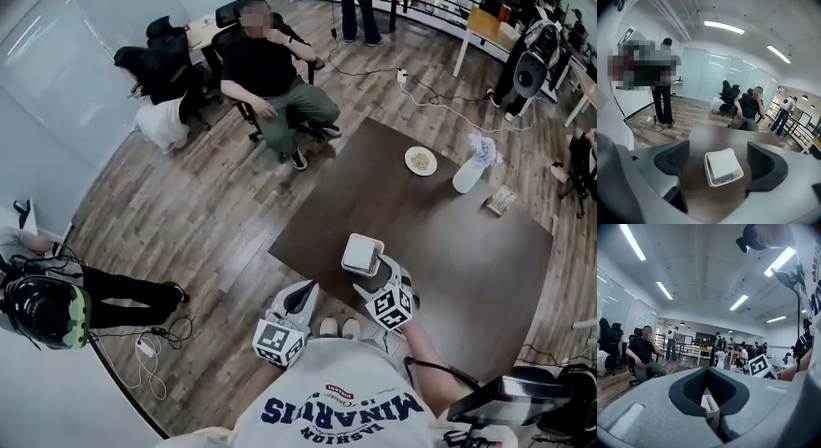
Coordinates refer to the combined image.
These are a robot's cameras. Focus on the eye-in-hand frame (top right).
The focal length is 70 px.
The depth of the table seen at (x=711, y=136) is 0.43 m.
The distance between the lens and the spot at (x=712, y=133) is 0.46 m.
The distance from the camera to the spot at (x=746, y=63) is 2.40 m.
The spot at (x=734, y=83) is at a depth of 2.89 m.
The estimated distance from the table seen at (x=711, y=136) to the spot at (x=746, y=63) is 3.58 m.
